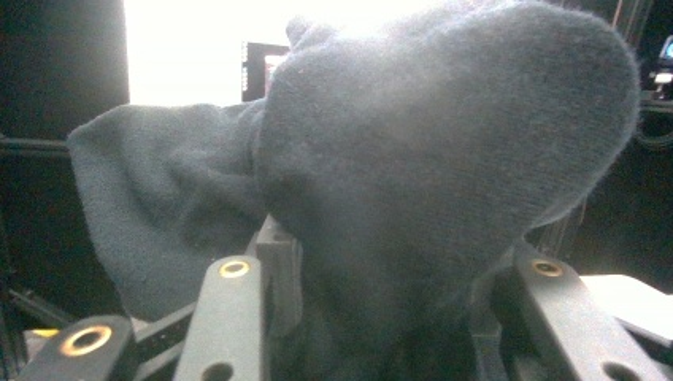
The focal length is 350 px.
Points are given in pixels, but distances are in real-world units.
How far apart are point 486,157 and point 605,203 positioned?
1.754 meters

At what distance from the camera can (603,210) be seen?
4.702 feet

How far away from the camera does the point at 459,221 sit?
0.065 m

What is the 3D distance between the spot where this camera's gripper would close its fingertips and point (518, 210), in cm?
5.7

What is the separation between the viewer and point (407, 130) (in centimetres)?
6.4

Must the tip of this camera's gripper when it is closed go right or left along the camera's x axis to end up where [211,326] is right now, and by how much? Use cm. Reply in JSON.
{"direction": "left", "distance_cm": 3.1}

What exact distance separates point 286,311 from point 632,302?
0.752m

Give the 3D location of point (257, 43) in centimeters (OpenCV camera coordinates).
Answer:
(-37.9, -70.1, 164.3)

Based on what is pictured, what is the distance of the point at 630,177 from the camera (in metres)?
1.387

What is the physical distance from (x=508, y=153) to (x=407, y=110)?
0.019 meters

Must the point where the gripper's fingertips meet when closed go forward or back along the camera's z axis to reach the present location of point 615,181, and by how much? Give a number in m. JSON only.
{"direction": "forward", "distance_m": 1.298}

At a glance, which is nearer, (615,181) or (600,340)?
(600,340)

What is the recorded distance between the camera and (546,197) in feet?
0.199

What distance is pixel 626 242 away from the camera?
55.09 inches

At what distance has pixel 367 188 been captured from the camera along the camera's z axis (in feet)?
0.225

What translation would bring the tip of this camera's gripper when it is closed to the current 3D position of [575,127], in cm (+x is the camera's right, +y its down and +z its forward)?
(3.1, -1.8, -5.5)

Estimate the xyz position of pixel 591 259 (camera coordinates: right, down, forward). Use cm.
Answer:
(108.4, 29.6, 145.9)

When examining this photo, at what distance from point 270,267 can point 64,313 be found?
1.320 meters

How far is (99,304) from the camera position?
1.069m

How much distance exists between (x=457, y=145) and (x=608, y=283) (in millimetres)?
841

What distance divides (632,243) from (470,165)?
5.868ft

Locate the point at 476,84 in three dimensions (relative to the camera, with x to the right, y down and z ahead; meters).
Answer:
(0.024, -0.018, 0.059)

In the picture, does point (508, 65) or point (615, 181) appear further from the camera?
point (615, 181)

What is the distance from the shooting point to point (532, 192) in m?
0.061
